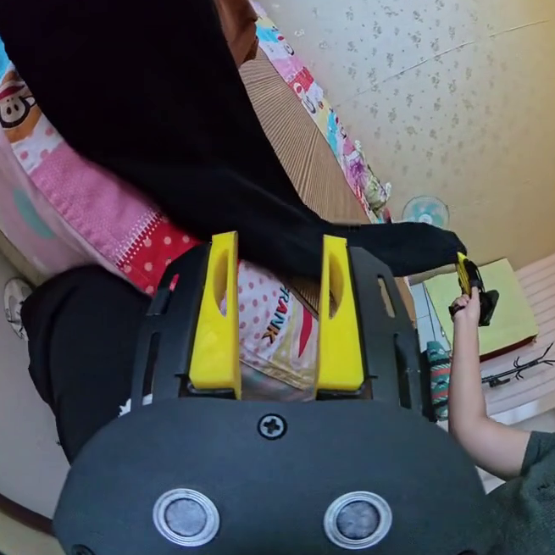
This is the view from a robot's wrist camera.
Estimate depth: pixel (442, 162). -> 136 centimetres.
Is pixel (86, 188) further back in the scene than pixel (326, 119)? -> No.
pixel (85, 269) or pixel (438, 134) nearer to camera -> Pixel (85, 269).
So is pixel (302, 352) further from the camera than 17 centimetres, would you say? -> Yes.
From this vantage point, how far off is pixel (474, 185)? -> 141 centimetres.
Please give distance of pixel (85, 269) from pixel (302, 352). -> 31 centimetres.
